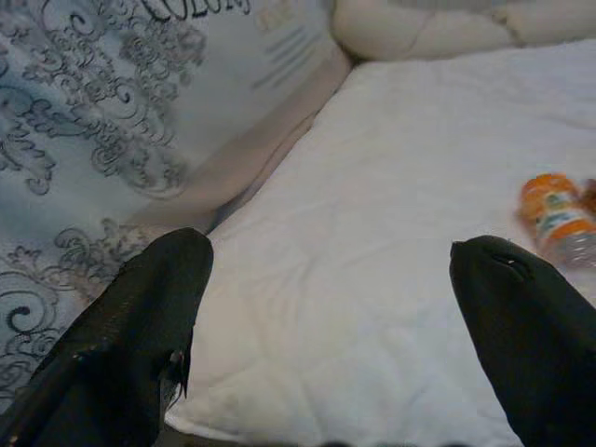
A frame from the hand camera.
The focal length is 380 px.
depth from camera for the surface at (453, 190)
54 centimeters

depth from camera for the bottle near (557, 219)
39 centimeters

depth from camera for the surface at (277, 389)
35 centimeters

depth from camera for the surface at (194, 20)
56 centimeters

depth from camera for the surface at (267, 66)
73 centimeters

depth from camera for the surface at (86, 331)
6 centimeters

